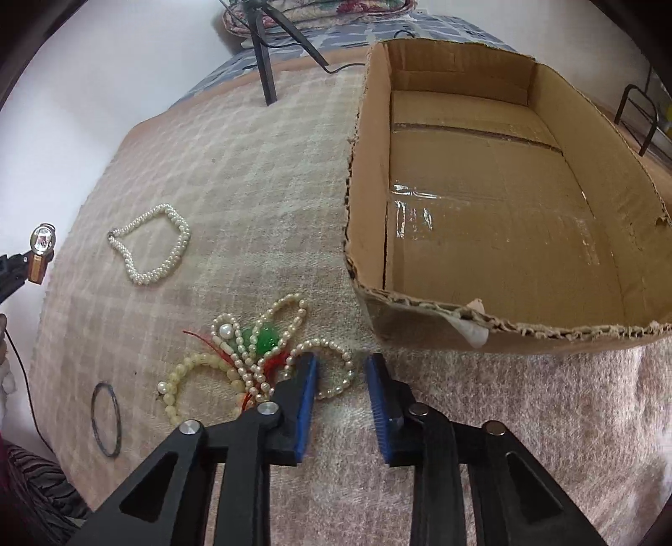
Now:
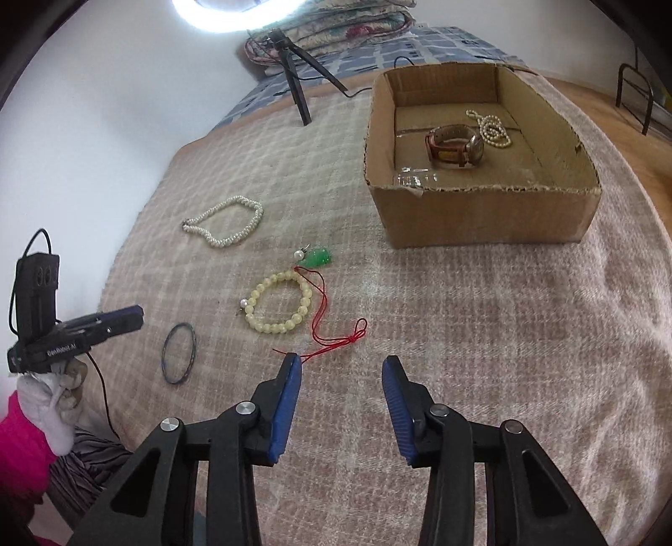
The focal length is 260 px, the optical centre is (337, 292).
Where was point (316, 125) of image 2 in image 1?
[281, 106]
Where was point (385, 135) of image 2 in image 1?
[381, 132]
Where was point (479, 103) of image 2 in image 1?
[506, 102]
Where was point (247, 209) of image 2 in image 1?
[173, 228]
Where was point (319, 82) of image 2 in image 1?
[297, 55]
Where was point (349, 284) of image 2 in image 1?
hidden
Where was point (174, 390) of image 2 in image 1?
[109, 463]
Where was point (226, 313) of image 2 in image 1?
[145, 392]
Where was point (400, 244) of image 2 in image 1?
[389, 342]
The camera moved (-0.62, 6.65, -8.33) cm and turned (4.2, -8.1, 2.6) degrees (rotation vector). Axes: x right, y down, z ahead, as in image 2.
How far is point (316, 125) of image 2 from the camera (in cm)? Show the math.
In image 1: (281, 106)
Lens distortion: too large to triangulate
Estimated depth ≈ 34.7 cm
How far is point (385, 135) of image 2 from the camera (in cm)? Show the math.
In image 1: (381, 132)
Lens distortion: too large to triangulate
Estimated depth ≈ 21.9 cm
